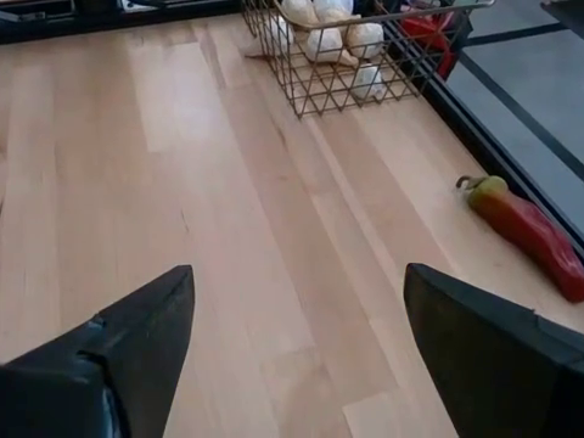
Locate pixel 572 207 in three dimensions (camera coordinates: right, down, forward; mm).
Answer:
(1041, -43, 1558)

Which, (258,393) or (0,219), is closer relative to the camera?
(258,393)

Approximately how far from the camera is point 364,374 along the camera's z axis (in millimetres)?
296

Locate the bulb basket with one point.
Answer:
(357, 55)

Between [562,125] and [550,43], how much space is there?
0.691 meters

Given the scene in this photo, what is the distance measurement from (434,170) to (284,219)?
17.2 centimetres

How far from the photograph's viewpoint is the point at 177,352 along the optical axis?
8.9 centimetres

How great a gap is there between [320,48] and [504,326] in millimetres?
473

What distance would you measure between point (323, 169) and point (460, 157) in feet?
0.499

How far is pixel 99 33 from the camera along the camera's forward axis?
516 millimetres

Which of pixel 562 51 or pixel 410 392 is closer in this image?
pixel 410 392

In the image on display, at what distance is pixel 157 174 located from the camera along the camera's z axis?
38.6 cm

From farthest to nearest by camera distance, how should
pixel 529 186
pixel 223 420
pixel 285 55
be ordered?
pixel 285 55 > pixel 529 186 > pixel 223 420

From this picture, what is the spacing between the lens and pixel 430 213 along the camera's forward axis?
390 mm

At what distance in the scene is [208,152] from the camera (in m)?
0.408

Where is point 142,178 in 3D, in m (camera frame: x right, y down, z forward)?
(-0.148, -0.040, 0.381)

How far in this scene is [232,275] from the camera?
33.0 cm

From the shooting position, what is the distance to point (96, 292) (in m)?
0.309
